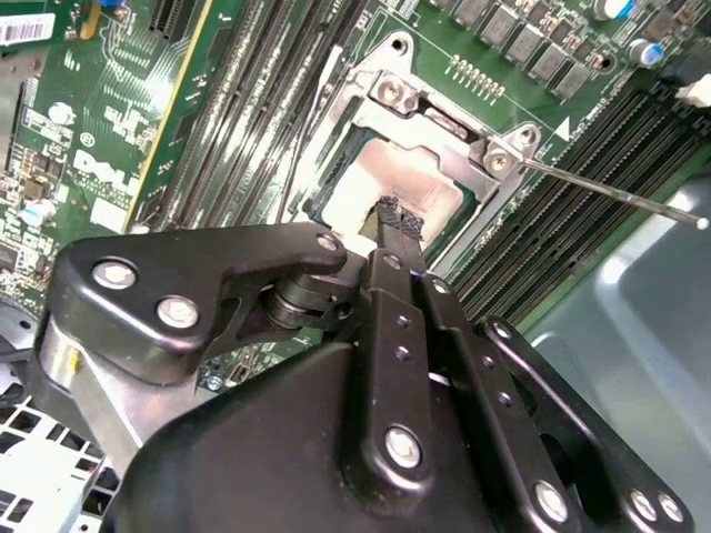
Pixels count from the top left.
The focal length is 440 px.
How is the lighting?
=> Bright, with some glare on shiny surfaces
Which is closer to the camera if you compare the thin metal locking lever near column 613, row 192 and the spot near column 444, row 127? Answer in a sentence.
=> Weighing the thin metal locking lever near column 613, row 192 against the spot near column 444, row 127 for camera distance, the nearer is the thin metal locking lever.
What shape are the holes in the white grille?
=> Roughly square
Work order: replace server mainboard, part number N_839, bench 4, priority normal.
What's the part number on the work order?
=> The part number on the work order is N_839.
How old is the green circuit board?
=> I can't tell the board's age from a photo.
